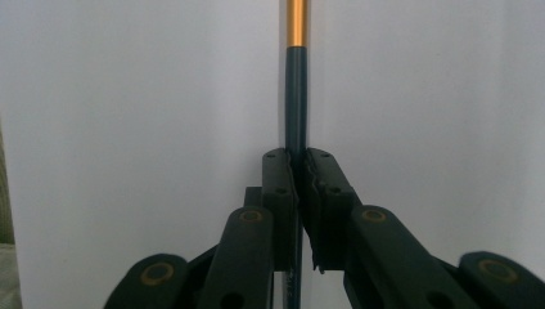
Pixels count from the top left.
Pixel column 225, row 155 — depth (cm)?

approx. 10.9 cm

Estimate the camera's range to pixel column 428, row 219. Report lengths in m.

approx. 0.110 m

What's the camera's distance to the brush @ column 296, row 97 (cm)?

approx. 9.7 cm

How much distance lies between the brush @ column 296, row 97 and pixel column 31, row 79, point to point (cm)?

approx. 10.2 cm

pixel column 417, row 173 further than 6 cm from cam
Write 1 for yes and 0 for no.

1

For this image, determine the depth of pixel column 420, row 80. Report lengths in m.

approx. 0.104 m

